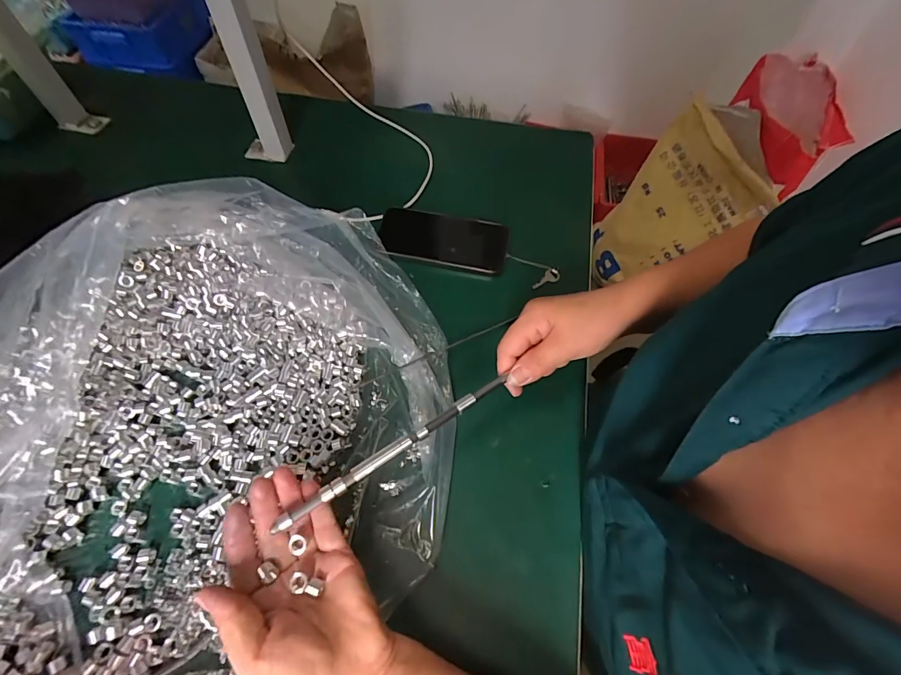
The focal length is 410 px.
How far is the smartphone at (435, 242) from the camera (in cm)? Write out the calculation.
Edge pixels: (380, 225), (507, 252)
True size across the line of sight ≈ 16.0 cm
Apparent size = √((507 − 380)² + (252 − 225)²) = 130 px
Depth = focal length × true size ÷ apparent size = 410 × 16.0 ÷ 130 = 50.5 cm
